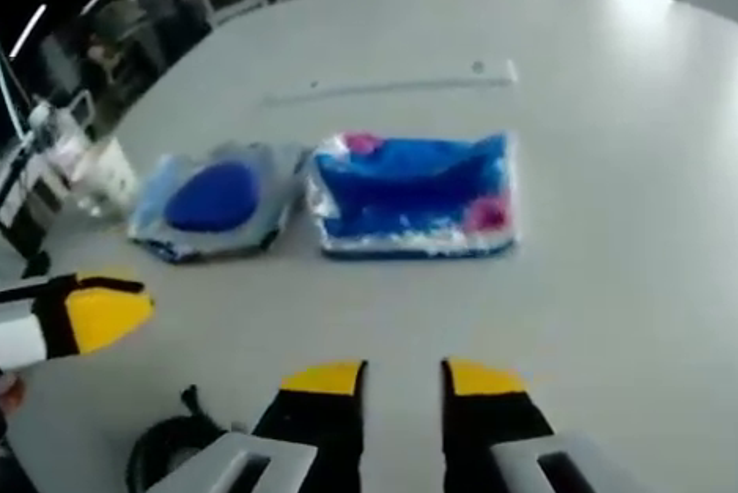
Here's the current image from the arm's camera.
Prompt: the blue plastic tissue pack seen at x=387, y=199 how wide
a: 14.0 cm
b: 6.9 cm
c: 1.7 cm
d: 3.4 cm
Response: a

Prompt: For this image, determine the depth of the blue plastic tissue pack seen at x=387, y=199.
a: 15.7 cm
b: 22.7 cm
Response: b

